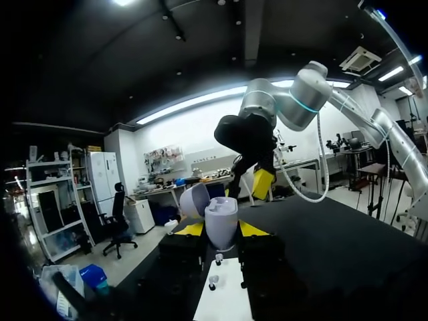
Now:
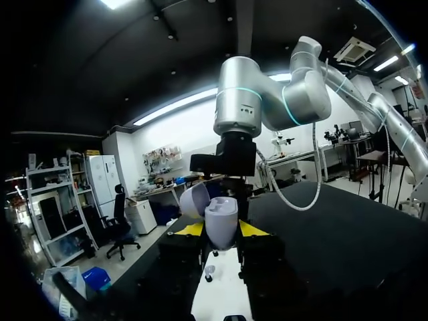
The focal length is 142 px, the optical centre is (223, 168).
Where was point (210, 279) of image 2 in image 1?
[213, 288]
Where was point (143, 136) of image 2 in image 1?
[145, 135]
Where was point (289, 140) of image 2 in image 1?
[291, 147]
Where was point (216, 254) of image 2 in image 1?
[219, 263]
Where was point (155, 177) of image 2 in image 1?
[155, 177]
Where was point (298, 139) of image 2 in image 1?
[300, 147]
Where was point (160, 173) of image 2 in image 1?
[160, 173]
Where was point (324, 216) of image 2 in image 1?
[323, 230]
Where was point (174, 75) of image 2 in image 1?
[179, 75]
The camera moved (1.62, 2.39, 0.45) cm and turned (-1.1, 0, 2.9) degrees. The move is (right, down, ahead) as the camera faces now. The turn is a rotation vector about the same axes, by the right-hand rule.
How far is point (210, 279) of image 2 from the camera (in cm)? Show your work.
Match in image 1: (213, 288)
Lens distortion: too large to triangulate
Depth ~ 19.2 cm
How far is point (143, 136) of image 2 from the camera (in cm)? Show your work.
Match in image 1: (145, 135)
Lens distortion: too large to triangulate
Depth ~ 339.0 cm
